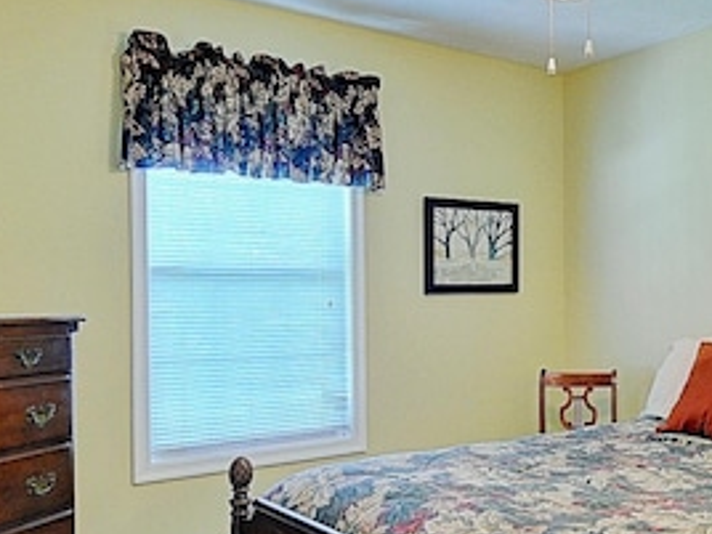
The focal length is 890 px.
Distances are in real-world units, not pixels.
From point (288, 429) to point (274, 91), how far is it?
60.1 inches

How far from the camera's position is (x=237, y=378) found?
405 cm

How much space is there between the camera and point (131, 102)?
370cm

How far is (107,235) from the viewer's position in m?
3.73

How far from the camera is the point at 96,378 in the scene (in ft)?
12.1

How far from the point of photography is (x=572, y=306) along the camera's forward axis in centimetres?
495

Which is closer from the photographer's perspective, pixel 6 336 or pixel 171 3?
pixel 6 336

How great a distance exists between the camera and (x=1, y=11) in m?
3.53

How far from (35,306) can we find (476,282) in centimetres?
215

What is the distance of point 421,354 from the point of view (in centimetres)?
451

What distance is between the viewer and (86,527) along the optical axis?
11.9ft

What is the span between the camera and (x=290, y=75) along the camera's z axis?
4066mm

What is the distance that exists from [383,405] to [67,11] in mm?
2202

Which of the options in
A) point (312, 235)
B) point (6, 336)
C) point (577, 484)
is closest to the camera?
point (577, 484)

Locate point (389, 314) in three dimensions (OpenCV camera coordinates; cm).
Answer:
(18, 24, 442)

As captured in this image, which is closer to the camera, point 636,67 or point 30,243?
point 30,243

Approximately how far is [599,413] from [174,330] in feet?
7.55

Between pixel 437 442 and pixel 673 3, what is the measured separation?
7.93ft

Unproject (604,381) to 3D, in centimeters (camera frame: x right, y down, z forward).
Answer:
(124, 57, 426)

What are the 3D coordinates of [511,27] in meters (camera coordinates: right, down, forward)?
(0.75, -1.15, 4.22)

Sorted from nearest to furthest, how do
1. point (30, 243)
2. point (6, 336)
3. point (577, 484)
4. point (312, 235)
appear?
point (577, 484) < point (6, 336) < point (30, 243) < point (312, 235)

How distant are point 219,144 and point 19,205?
80cm

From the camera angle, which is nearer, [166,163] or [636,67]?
[166,163]
